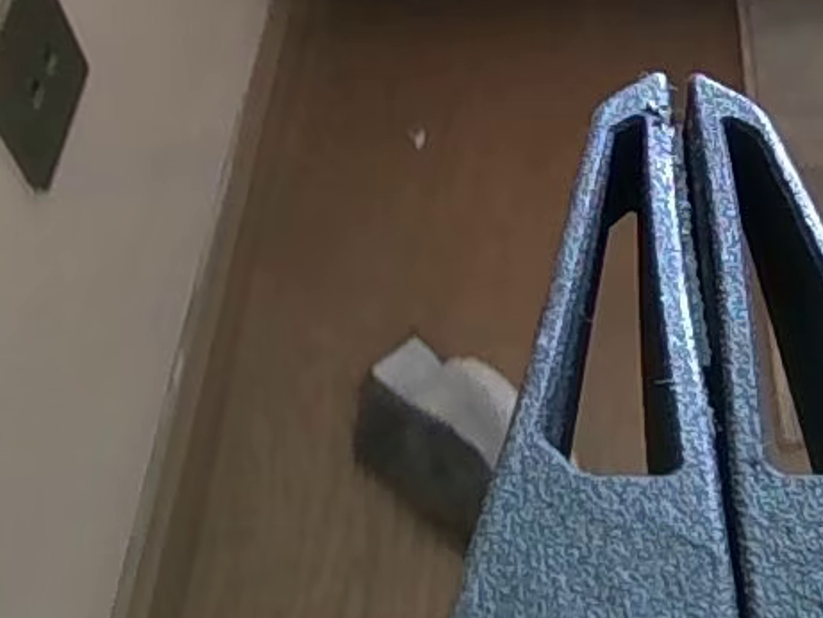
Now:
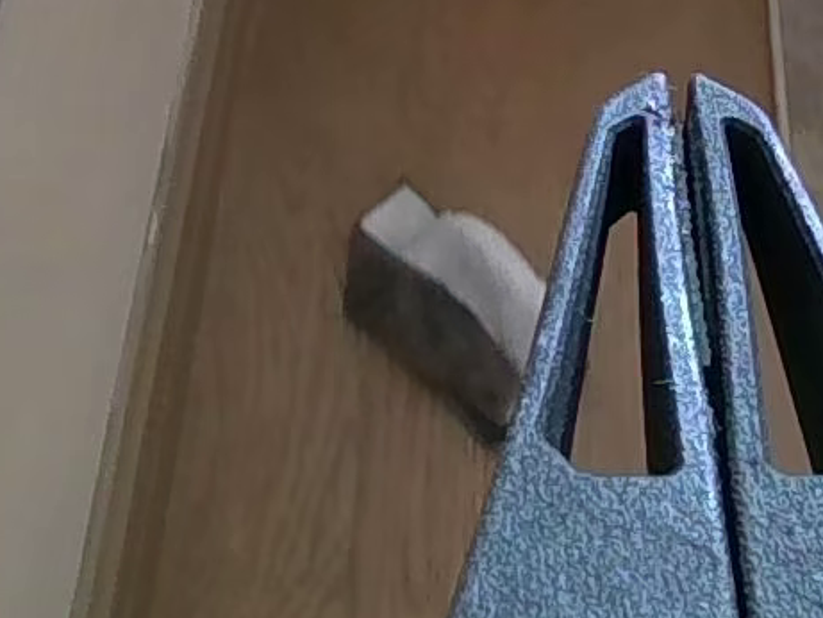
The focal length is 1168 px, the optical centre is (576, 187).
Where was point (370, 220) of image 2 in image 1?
[380, 368]
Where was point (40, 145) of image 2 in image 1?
[89, 272]
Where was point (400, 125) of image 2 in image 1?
[410, 282]
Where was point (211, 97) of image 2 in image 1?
[236, 252]
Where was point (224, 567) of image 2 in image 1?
out of view
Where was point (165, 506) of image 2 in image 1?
out of view
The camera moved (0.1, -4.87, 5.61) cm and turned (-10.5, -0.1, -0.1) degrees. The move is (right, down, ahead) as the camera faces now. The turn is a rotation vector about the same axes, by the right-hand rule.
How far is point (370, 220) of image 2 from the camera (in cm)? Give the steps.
In image 1: (380, 368)
Lens distortion: small
Without the rotation = (380, 368) rotated by (10.5, 0.1, 0.1) degrees = (384, 152)
Parallax in y = 152 − 220 = -68 px
Pixels from centre = 152 − 187 = -35 px
Depth = (focal length × move down − pixels from centre × move ahead) / parallax = (1168 × (-4.87) − (-35) × 5.61) / (-68) = (-5688.16 − (-196.35)) / (-68) = -5491.81 / (-68) = 80.8 cm
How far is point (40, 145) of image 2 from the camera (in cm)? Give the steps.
In image 1: (89, 272)
Lens distortion: small
Without the rotation = (89, 272) rotated by (10.5, 0.1, 0.1) degrees = (90, 56)
Parallax in y = 56 − 145 = -89 px
Pixels from centre = 56 − 187 = -131 px
Depth = (focal length × move down − pixels from centre × move ahead) / parallax = (1168 × (-4.87) − (-131) × 5.61) / (-89) = (-5688.16 − (-734.91)) / (-89) = -4953.25 / (-89) = 55.7 cm
